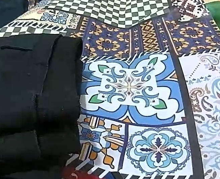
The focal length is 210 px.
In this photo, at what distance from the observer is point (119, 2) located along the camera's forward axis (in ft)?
1.594

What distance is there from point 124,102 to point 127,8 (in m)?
0.295

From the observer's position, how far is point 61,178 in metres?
0.128

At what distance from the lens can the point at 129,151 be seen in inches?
7.20

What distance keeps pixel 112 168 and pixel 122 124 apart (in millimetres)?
55

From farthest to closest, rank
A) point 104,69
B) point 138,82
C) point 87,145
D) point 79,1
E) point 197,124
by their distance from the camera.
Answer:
1. point 79,1
2. point 104,69
3. point 138,82
4. point 197,124
5. point 87,145

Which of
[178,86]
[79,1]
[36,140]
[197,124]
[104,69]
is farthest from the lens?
[79,1]

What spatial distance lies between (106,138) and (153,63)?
14.1 centimetres

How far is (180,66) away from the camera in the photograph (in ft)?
0.842

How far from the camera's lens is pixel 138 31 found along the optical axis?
1.278 feet

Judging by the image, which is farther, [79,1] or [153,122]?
[79,1]

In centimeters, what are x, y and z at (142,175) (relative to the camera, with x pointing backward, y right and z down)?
(-16.3, 3.0, 6.8)

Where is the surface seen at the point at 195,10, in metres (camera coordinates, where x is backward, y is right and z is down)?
(-0.364, 0.174, -0.154)

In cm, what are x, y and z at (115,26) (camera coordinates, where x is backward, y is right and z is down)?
(-41.6, 1.7, -12.7)

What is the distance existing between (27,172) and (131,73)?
198 millimetres

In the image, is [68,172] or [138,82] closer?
[68,172]

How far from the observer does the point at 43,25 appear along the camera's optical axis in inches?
14.26

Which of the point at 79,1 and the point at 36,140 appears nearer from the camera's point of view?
the point at 36,140

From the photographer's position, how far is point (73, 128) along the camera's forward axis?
0.142 metres

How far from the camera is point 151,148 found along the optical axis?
18.6cm

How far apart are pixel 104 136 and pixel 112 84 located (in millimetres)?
96

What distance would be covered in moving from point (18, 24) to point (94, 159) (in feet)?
1.014

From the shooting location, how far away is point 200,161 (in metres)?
0.161
